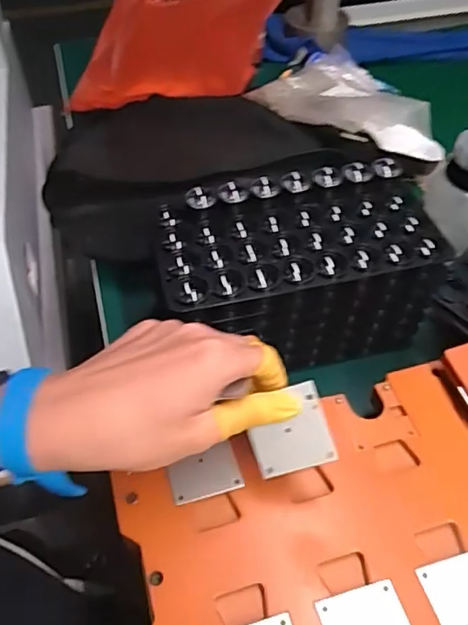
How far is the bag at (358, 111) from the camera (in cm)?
61.5
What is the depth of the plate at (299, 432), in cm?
30.9
